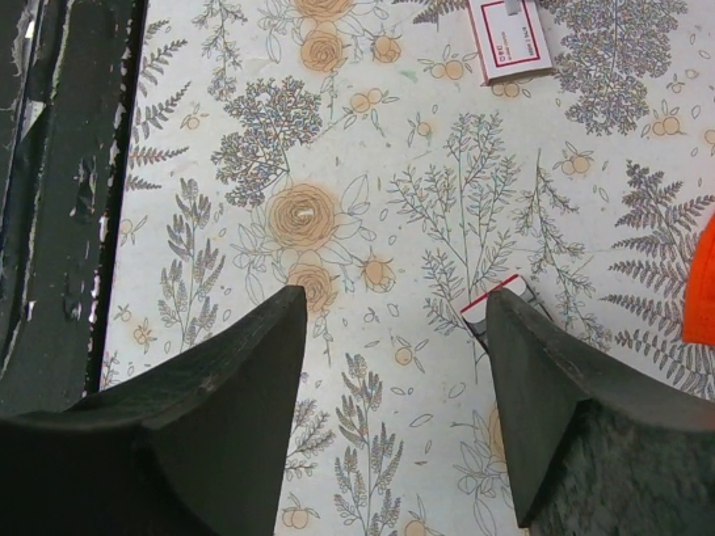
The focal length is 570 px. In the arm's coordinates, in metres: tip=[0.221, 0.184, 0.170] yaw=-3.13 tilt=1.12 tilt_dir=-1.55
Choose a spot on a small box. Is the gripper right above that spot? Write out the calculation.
Small box: pixel (509, 38)
Where the gripper would land: (406, 338)
Error right in the image ≈ 0.063 m
Error up in the image ≈ 0.174 m
Image right, in the arm's axes = (cos(yaw), sin(yaw)) = (cos(-3.13), sin(-3.13)) = (-1.000, -0.012)
Image up, in the arm's axes = (-sin(yaw), cos(yaw)) = (0.012, -1.000)
Move = error right × image right + error up × image up = 0.063 × (-1.000, -0.012) + 0.174 × (0.012, -1.000) = (-0.061, -0.175) m
New position = tip + move = (0.221, 0.184) + (-0.061, -0.175) = (0.160, 0.009) m
Distance to move = √((-0.061)² + (-0.175)²) = 0.185 m
Lined up (within 0.02 m)? 0.185 ≥ 0.02, so no
